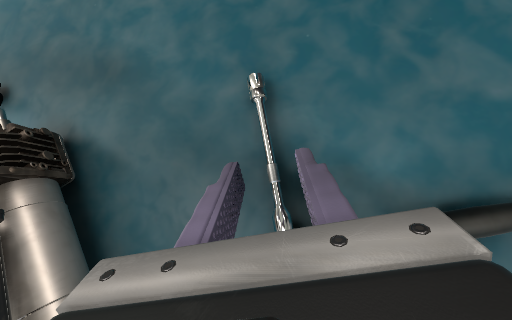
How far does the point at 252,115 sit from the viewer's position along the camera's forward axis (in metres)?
0.26

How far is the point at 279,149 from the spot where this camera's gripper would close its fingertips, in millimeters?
67

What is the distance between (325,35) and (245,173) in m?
0.18

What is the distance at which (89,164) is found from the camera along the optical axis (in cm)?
28.7

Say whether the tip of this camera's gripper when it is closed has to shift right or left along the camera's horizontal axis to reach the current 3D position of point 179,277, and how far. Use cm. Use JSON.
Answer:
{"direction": "left", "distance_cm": 3.2}

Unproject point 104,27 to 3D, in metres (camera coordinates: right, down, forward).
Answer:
(-0.215, -0.188, 0.335)

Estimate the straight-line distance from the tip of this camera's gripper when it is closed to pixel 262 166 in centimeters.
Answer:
6.2

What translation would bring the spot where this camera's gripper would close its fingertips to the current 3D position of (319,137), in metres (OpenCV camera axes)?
(0.055, -0.031, 0.058)

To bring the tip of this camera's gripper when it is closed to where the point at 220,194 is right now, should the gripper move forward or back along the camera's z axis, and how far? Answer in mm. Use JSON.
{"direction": "back", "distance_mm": 50}

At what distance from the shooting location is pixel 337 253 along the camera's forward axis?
60mm

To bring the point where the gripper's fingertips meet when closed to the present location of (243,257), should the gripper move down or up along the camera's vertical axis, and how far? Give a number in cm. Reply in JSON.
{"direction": "down", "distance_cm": 2.0}

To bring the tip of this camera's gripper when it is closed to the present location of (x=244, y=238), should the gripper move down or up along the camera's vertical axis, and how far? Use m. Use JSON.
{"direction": "down", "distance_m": 0.018}

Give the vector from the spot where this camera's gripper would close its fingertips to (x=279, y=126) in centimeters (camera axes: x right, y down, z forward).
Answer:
(1.5, -4.3, 6.8)

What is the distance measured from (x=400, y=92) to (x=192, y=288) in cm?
26.1

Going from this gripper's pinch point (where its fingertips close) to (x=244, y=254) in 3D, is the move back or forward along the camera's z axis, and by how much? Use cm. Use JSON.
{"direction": "back", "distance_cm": 11.7}

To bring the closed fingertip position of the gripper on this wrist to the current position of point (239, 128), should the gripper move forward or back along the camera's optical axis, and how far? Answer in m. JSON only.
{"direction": "forward", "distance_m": 0.076}

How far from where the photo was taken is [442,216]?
0.209ft

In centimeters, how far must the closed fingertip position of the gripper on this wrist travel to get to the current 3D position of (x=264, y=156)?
6.5

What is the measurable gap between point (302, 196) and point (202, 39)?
9.04 inches

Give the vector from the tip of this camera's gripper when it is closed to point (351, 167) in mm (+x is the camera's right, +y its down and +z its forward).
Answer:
(83, 0, 45)
